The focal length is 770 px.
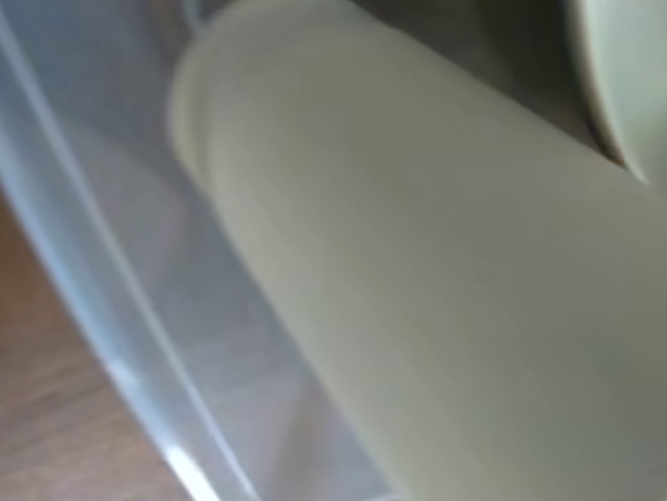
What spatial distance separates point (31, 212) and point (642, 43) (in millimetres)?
170

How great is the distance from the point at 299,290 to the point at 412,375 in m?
0.04

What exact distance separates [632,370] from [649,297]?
0.045 feet

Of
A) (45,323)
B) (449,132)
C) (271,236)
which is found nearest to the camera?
(449,132)

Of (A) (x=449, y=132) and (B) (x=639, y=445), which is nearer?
(B) (x=639, y=445)

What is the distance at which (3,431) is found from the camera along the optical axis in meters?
0.32

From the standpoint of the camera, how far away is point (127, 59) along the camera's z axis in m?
0.27

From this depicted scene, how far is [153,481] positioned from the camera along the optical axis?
0.32 meters

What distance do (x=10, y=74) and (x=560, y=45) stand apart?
0.16 meters

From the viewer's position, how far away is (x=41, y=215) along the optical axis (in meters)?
0.18

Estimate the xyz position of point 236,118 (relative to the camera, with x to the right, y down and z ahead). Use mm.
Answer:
(-22, -31, 192)

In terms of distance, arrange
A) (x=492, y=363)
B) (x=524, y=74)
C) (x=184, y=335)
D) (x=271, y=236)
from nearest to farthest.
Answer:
(x=492, y=363) → (x=271, y=236) → (x=184, y=335) → (x=524, y=74)

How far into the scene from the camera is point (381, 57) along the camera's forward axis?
184mm

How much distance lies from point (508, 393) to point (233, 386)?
11.1cm

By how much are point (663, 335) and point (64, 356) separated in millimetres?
246

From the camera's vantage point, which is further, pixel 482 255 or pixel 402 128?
pixel 402 128

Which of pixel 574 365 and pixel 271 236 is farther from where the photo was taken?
pixel 271 236

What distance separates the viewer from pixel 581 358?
0.367 feet

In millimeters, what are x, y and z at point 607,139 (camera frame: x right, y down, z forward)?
(63, -26, 169)

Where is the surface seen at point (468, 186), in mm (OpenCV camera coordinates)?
(26, -12, 143)

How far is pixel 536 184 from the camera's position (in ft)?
0.46

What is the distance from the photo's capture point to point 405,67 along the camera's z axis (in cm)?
17.9

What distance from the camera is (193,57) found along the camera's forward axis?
0.695 ft
